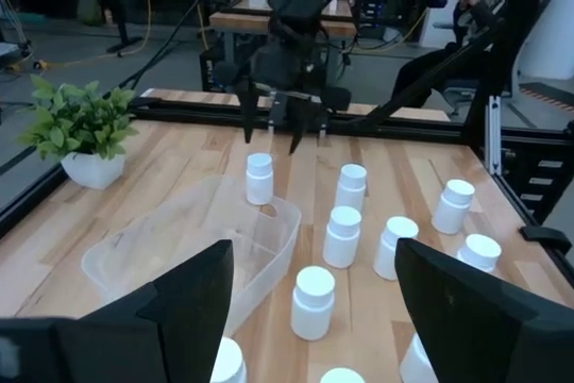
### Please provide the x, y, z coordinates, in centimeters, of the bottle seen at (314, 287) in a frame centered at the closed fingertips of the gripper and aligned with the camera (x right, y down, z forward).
(1.4, 6.5, 20.4)

